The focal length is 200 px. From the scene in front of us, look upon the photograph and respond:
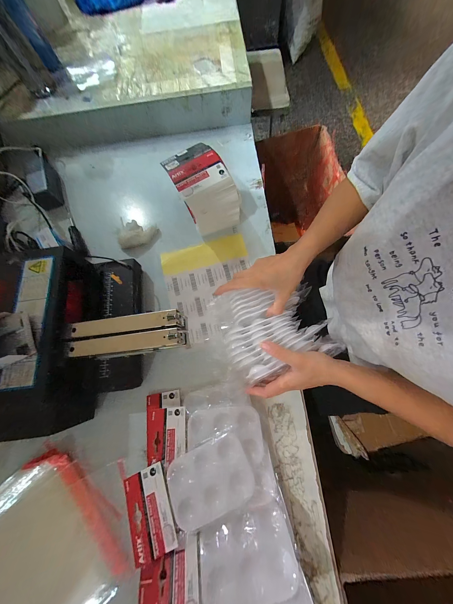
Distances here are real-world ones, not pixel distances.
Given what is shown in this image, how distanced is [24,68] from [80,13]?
42.2cm

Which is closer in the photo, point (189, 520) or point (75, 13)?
point (189, 520)

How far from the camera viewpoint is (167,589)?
0.255 metres

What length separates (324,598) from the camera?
0.288m

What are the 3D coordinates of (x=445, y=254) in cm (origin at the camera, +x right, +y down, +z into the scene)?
(20.6, -4.4, 18.4)

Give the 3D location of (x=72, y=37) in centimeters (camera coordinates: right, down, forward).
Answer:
(-45.2, -77.9, 57.7)

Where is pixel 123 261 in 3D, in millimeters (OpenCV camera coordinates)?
(-217, -85, 411)

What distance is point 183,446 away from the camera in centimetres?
32.2

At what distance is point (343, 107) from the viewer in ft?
4.830

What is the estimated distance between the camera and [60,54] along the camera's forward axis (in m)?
0.579

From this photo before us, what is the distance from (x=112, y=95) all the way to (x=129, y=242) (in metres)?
0.435

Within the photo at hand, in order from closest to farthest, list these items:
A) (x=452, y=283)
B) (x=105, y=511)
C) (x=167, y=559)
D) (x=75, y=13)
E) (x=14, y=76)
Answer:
(x=452, y=283) → (x=167, y=559) → (x=105, y=511) → (x=14, y=76) → (x=75, y=13)

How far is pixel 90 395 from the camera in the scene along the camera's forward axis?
0.335 m

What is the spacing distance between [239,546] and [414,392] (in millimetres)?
316

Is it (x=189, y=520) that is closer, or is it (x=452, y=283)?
(x=452, y=283)

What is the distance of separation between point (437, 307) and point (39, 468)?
2.042 feet

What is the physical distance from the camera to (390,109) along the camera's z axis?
55.38 inches

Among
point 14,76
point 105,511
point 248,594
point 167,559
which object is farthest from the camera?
point 14,76

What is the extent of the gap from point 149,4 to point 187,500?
1.282m

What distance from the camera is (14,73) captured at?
0.499 meters

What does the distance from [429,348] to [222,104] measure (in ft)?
2.295

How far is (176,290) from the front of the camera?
43.9cm

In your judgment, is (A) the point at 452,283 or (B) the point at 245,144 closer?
(A) the point at 452,283
